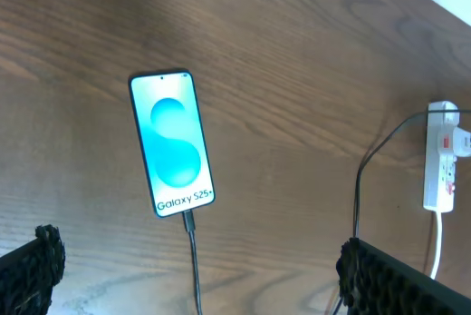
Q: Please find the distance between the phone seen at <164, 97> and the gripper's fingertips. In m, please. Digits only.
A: 0.255
